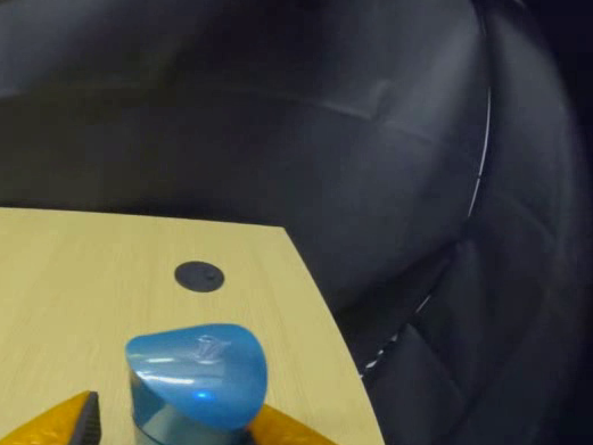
How far do you reckon the surface at (158, 196) is from the upright bottle located at (187, 414)? In metres, please. Number only. Answer: 0.503
How far do you reckon the surface at (368, 186) is from the surface at (75, 258)? In metres, please. Number only. Answer: 0.478
How far do you reckon the surface at (39, 30) is from the surface at (442, 169)? In metres, please. Number only. Answer: 0.700
How far do you reckon the surface at (274, 197) is from the surface at (285, 73)? In metres, please. Number only. Answer: 0.220
From the viewpoint of this shot, is the upright bottle located at (187, 414) under 0.063 m away? Answer: no
Which of these two is further from the camera: the surface at (442, 169), the surface at (158, 196)? Answer: surface at (442, 169)
how far away is the surface at (75, 258) from the camera in this shot
In metres, please. Number only. Answer: 0.374
